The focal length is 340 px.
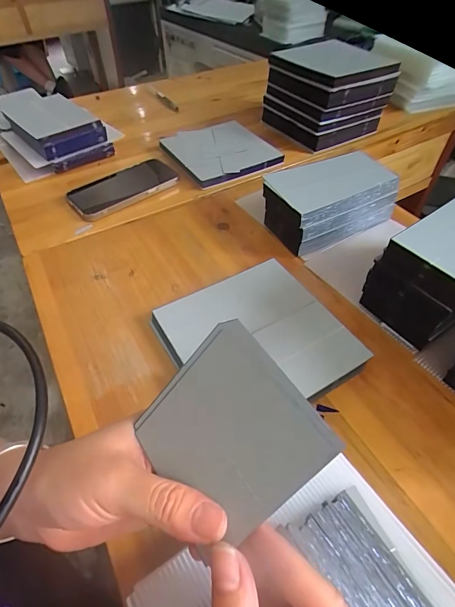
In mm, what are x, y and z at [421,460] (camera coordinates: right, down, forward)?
(154, 125, 273)

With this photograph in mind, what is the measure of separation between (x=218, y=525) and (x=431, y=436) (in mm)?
221

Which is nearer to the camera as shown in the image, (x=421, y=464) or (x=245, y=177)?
(x=421, y=464)

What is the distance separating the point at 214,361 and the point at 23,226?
1.394 ft

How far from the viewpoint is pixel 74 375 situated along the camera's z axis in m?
0.32

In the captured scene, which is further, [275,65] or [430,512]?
[275,65]

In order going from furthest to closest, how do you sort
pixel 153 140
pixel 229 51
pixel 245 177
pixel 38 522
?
pixel 229 51 > pixel 153 140 > pixel 245 177 > pixel 38 522

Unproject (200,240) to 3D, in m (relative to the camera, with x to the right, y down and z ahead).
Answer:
(-0.036, -0.082, 0.452)

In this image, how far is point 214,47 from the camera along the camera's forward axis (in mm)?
1630

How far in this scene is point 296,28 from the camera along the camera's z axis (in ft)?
3.55

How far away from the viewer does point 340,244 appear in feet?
1.46

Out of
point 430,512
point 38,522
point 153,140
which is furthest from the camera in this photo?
point 153,140

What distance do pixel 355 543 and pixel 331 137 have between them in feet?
1.93

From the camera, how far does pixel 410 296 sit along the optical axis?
0.31 m

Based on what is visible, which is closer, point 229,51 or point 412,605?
point 412,605

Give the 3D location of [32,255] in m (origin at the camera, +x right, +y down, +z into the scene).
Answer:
(-0.249, -0.062, 0.440)

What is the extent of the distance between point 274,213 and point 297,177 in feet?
0.21

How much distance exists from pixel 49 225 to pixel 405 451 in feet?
1.59

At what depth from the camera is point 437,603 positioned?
193 millimetres

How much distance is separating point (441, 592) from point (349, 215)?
355 millimetres

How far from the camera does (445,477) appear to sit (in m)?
0.27

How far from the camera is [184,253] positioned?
0.44 m

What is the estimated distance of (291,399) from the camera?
0.16m
